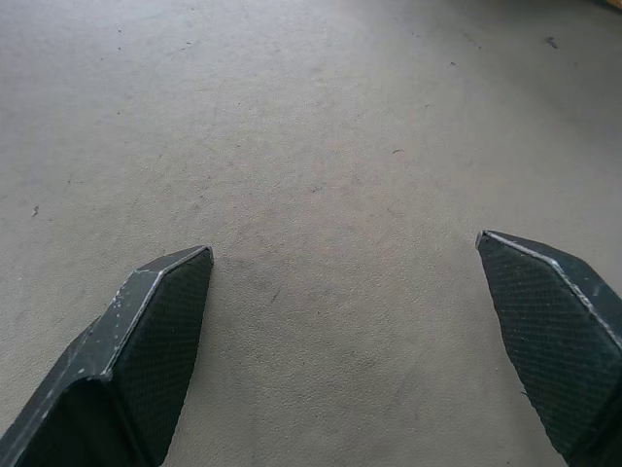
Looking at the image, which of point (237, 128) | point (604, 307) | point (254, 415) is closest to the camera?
point (604, 307)

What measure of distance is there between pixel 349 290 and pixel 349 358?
0.059 ft

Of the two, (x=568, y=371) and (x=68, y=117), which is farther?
(x=68, y=117)

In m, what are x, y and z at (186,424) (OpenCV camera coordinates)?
(-0.028, 0.042, 0.084)

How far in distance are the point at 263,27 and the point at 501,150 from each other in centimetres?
10.8

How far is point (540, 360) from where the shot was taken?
73 millimetres

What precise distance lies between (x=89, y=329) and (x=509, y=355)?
8.5 cm

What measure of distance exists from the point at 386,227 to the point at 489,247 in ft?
0.10

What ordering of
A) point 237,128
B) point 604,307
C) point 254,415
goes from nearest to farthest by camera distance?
point 604,307, point 254,415, point 237,128

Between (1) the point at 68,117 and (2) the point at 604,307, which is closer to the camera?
(2) the point at 604,307

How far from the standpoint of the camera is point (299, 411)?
0.284 feet

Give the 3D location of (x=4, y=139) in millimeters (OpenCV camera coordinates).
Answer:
(-101, -32, 125)

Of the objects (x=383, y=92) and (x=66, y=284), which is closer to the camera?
(x=66, y=284)

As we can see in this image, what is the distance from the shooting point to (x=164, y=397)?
71 mm

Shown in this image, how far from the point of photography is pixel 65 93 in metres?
0.14

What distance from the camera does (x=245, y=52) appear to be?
0.501 ft

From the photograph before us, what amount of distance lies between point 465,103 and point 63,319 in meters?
0.15

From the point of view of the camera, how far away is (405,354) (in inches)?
3.71

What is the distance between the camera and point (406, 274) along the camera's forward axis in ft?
0.35

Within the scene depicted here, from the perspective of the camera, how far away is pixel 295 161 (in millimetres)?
124

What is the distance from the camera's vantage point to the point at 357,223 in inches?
4.45

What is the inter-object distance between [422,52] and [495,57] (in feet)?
0.10

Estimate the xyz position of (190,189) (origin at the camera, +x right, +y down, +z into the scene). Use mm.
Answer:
(-36, -14, 116)
